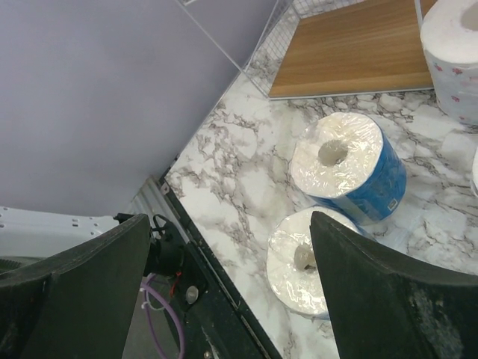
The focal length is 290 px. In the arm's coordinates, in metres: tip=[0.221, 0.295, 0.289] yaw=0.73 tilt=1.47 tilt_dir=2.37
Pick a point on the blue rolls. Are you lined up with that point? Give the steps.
Blue rolls: pixel (306, 258)
Where the gripper would land if it went straight down: (384, 300)
Gap right in the picture ~ -0.042 m
Gap up in the picture ~ 0.032 m
Picture right, in the arm's axes = (cos(yaw), sin(yaw)) = (cos(0.73), sin(0.73)) = (0.745, 0.667)
Picture up, in the arm's axes = (-sin(yaw), cos(yaw)) = (-0.667, 0.745)
Move = gap right * picture right + gap up * picture up = -0.042 * (0.745, 0.667) + 0.032 * (-0.667, 0.745) = (-0.053, -0.004) m
Target = tip + move = (0.221, 0.295) + (-0.053, -0.004) = (0.168, 0.291) m
Length of the move = sqrt((-0.053)**2 + (-0.004)**2) = 0.053 m
Lined up (within 0.02 m)? 0.053 >= 0.02, so no
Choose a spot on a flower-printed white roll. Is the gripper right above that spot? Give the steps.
Flower-printed white roll: pixel (455, 52)
Where the gripper would land if it went straight down: (384, 300)
Gap right in the picture ~ 0.149 m
Gap up in the picture ~ 0.182 m
Picture right, in the arm's axes = (cos(yaw), sin(yaw)) = (cos(0.73), sin(0.73)) = (0.745, 0.667)
Picture up, in the arm's axes = (-sin(yaw), cos(yaw)) = (-0.667, 0.745)
Move = gap right * picture right + gap up * picture up = 0.149 * (0.745, 0.667) + 0.182 * (-0.667, 0.745) = (-0.010, 0.235) m
Target = tip + move = (0.221, 0.295) + (-0.010, 0.235) = (0.211, 0.530) m
Length of the move = sqrt((-0.010)**2 + 0.235**2) = 0.235 m
Lined up (within 0.02 m)? 0.235 >= 0.02, so no
